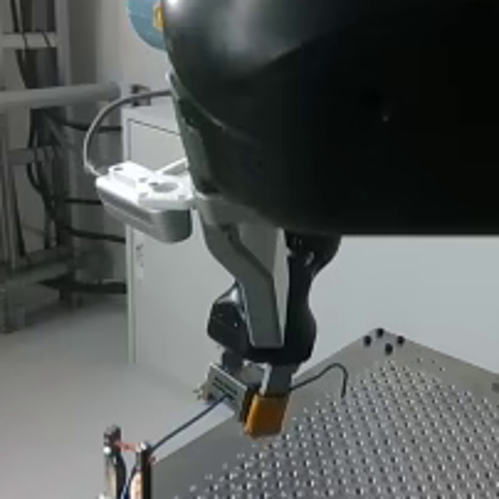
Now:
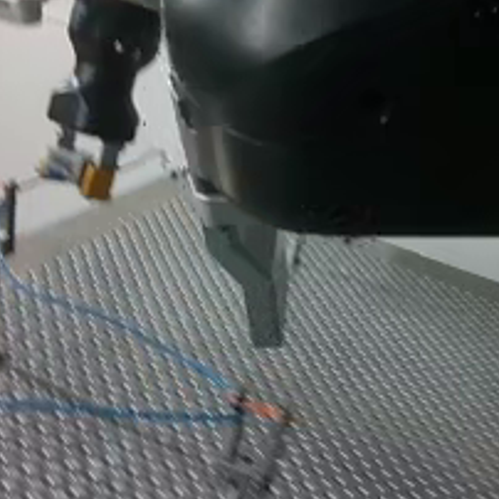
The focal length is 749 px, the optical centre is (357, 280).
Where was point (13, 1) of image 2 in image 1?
[155, 213]
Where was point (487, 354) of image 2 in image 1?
out of view
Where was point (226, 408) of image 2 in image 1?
out of view
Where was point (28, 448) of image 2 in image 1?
out of view
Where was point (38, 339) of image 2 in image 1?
out of view
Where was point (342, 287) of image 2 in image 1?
out of view
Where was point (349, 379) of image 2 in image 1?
out of view
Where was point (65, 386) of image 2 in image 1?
out of view
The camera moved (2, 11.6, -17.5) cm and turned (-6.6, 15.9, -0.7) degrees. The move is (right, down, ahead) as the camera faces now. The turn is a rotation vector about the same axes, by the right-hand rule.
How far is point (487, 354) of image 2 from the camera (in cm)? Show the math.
In image 1: out of view, so can't triangulate
Depth by eye ≈ 84.3 cm
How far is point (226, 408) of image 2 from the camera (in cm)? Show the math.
In image 1: out of view, so can't triangulate
Depth by eye ≈ 64.9 cm
